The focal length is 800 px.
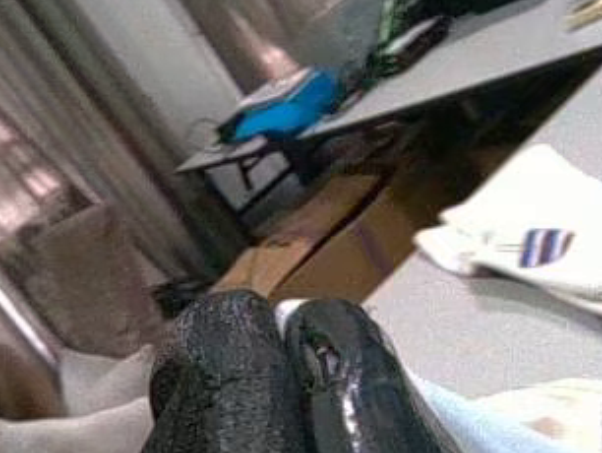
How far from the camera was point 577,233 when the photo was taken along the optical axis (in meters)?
0.627

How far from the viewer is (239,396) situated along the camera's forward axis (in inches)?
2.74

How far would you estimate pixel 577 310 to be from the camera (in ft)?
2.006

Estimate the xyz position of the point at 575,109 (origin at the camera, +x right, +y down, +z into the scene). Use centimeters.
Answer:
(29.9, -12.8, 92.2)

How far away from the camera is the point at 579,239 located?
0.621 metres

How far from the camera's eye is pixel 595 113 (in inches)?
34.65

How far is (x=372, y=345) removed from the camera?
79 mm

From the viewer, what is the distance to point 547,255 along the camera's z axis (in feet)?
2.098

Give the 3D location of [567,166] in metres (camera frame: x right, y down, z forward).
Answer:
(0.255, -0.057, 0.808)

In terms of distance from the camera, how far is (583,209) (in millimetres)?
652

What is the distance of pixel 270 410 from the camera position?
0.226 ft
